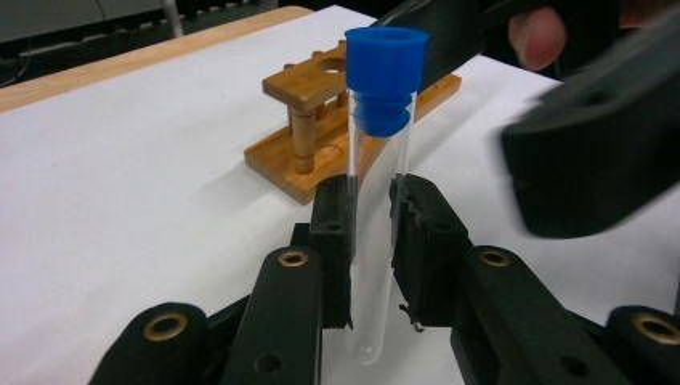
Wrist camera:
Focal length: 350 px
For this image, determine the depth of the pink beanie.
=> no pink beanie visible
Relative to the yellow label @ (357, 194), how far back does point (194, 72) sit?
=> not in the image
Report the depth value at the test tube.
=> 2.9 inches
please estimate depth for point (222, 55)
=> 16.5 inches
